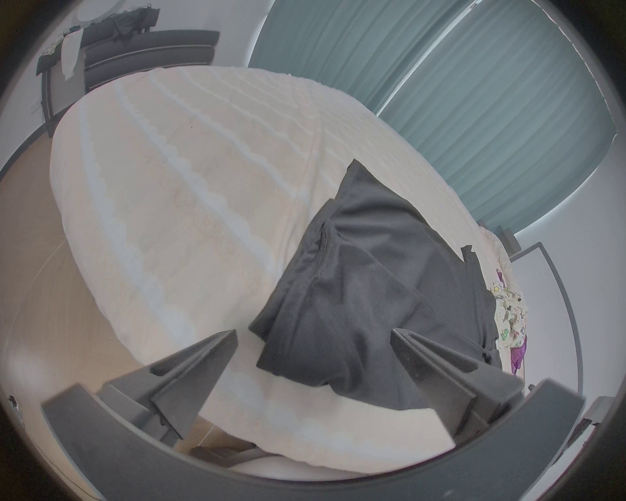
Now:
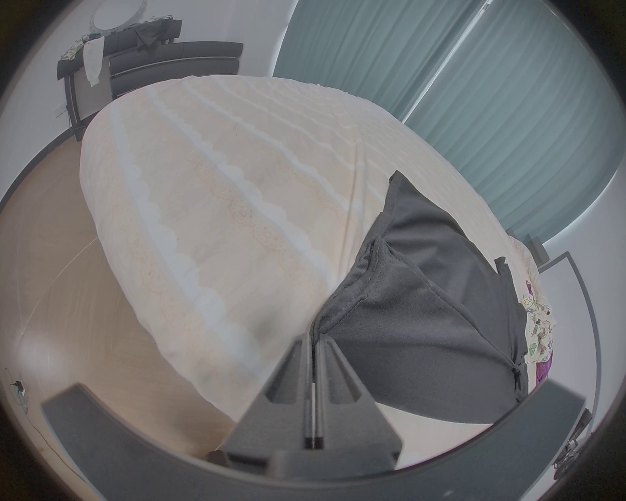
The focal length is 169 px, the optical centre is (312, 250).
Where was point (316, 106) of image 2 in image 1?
[281, 96]
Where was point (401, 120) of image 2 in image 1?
[376, 112]
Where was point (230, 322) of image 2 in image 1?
[168, 304]
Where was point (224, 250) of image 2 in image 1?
[166, 238]
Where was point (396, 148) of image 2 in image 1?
[361, 138]
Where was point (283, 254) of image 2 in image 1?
[221, 241]
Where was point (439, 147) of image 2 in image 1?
[412, 140]
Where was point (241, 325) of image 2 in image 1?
[178, 306]
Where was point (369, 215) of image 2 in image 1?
[318, 201]
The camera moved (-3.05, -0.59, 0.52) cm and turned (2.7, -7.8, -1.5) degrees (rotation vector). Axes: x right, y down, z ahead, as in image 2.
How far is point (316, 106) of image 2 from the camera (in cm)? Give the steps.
Same point in image 1: (281, 96)
Lens distortion: too large to triangulate
Depth: about 35.0 cm
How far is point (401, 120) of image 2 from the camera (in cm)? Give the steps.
Same point in image 1: (376, 112)
Lens distortion: too large to triangulate
Depth: about 112.9 cm
